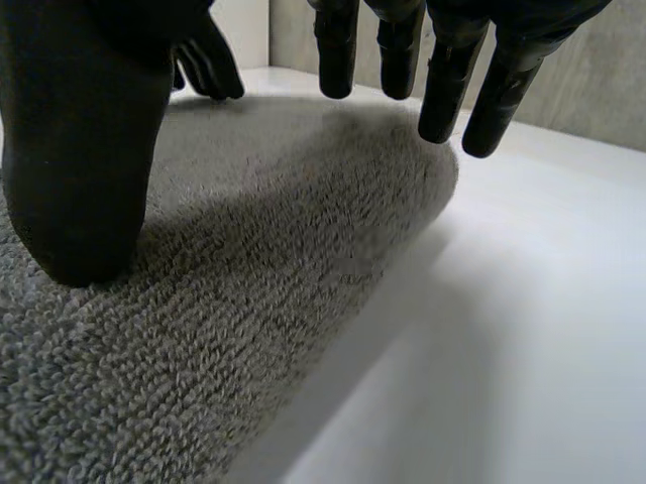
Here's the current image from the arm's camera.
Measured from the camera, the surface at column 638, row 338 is 0.20 meters away.
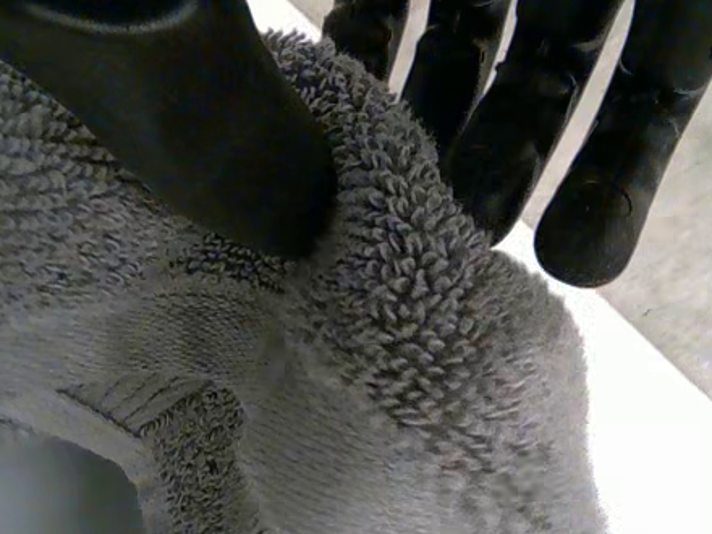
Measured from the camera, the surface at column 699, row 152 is 0.52 meters away.
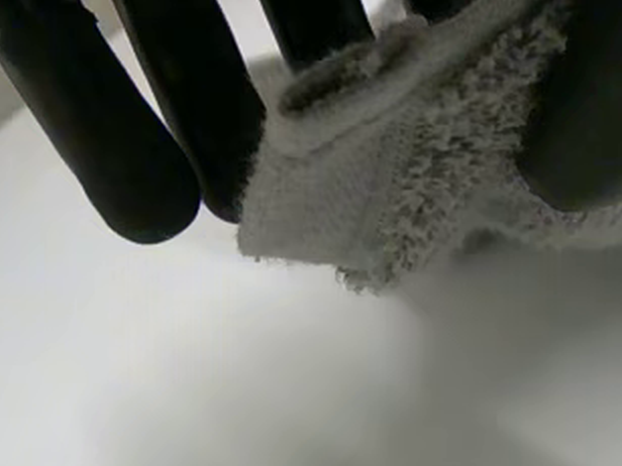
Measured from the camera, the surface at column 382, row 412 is 0.23 meters away.
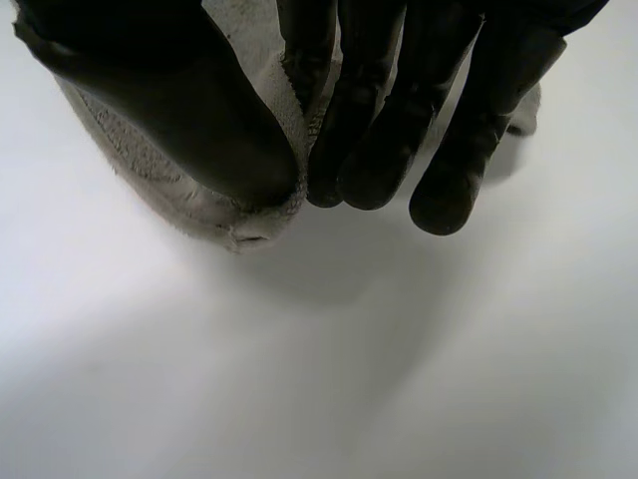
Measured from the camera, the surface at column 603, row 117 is 0.30 meters away.
